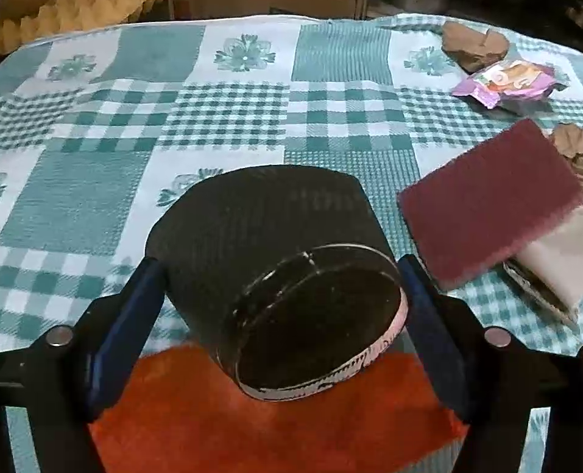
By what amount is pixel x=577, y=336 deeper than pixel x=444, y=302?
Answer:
5.9 cm
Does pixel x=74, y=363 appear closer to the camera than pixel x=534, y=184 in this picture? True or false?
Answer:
true
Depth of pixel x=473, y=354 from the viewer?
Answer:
7.2 cm
